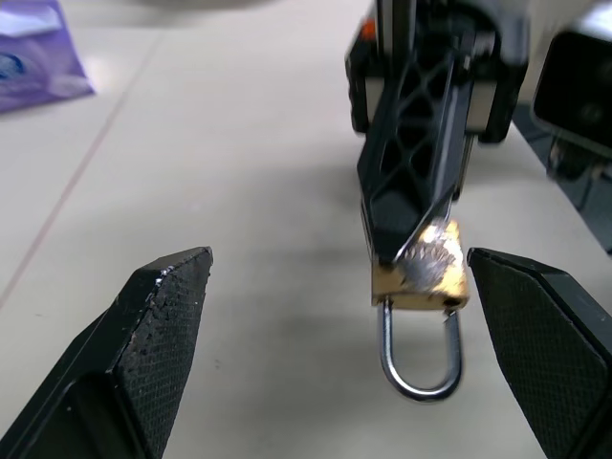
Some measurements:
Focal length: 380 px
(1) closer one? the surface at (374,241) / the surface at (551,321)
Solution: It's the surface at (551,321).
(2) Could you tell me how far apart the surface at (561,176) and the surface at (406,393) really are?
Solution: 5.3 inches or so.
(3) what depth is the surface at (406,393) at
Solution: Depth: 3.6 inches.
